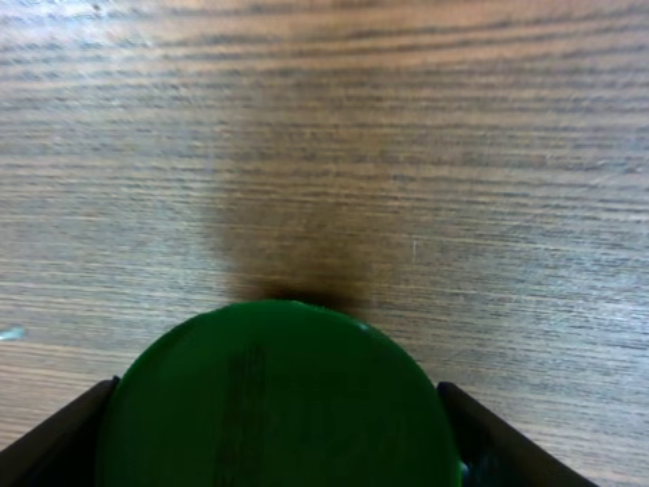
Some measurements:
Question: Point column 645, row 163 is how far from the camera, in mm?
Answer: 92

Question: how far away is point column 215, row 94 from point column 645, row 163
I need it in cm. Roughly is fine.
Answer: 9

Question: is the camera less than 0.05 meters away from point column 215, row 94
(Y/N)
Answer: N

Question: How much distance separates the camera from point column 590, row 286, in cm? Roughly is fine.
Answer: 11

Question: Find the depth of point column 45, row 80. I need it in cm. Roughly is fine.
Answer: 9

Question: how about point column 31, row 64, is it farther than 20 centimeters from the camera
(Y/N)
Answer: N

